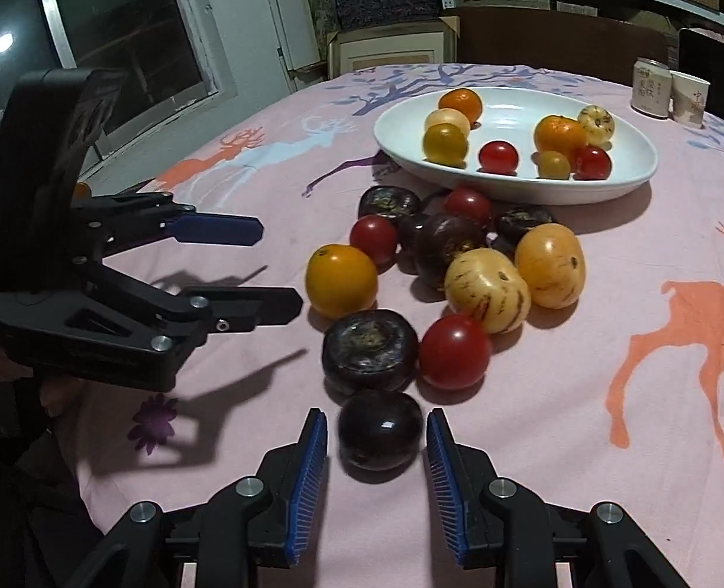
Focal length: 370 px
### Does the dark purple plum at (x=380, y=429) lie farther from the camera than the spot at (x=387, y=131)?
No.

### How far back from the lens is the bench at (x=672, y=457)?
9.7 centimetres.

### please estimate depth for the white plate at (x=636, y=161)
23.4 centimetres.

### Quick one: the spot at (x=440, y=483) or the spot at (x=401, y=419), which is farther out from the camera?
The spot at (x=401, y=419).

### Quick one: depth of the spot at (x=226, y=34)?
116.7 centimetres.

### What margin of depth does the spot at (x=622, y=288) have over the spot at (x=165, y=315)?
4.8 centimetres.

### Need depth of the spot at (x=397, y=48) from the camera.
132.5 centimetres.

